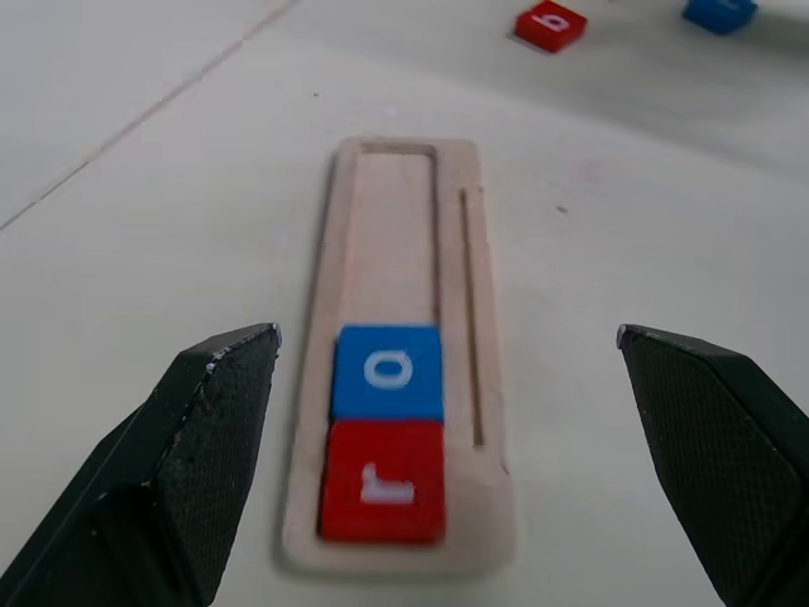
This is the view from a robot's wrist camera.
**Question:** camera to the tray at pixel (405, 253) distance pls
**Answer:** 17.5 cm

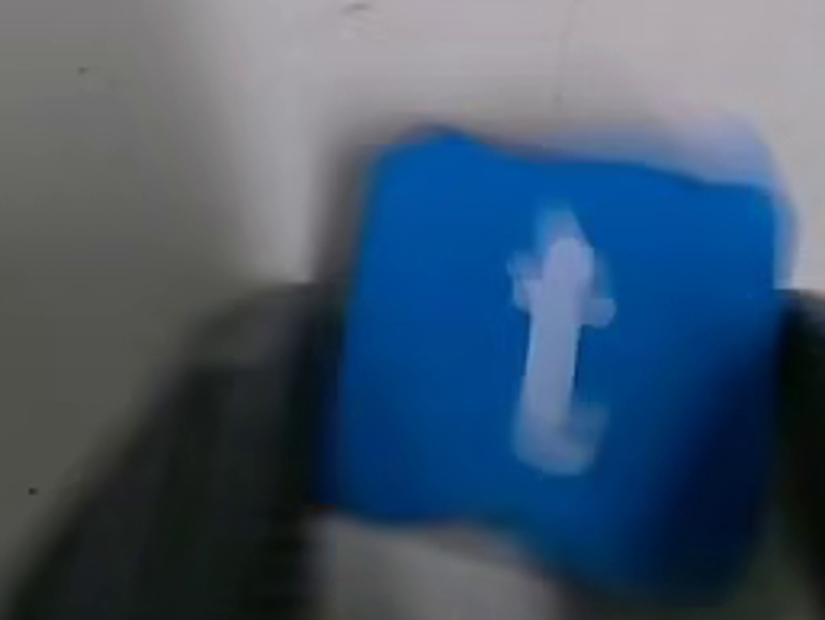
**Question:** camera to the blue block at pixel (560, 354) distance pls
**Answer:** 9.4 cm

